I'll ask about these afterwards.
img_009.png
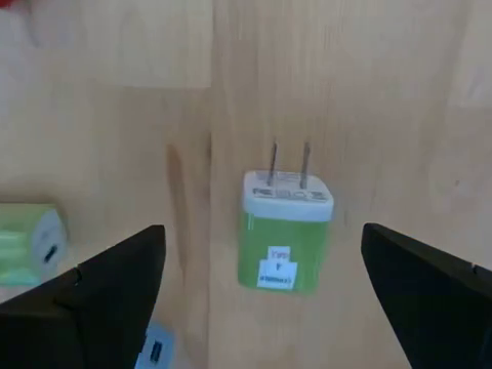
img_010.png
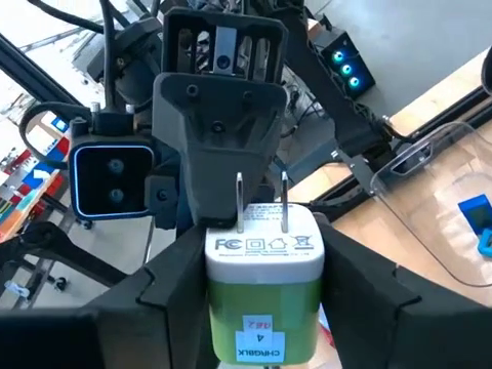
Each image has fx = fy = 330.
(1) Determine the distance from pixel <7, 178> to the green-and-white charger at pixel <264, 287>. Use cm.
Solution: 483.6
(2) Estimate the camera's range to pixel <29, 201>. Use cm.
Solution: 381.2
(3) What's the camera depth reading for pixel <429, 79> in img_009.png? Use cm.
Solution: 13.2
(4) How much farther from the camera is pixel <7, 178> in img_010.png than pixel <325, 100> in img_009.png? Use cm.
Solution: 380.2
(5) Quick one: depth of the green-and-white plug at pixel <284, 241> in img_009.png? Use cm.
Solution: 11.9
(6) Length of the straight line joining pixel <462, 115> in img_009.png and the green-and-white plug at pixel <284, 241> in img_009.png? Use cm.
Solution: 9.1
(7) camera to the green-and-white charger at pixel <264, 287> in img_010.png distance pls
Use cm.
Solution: 9.0
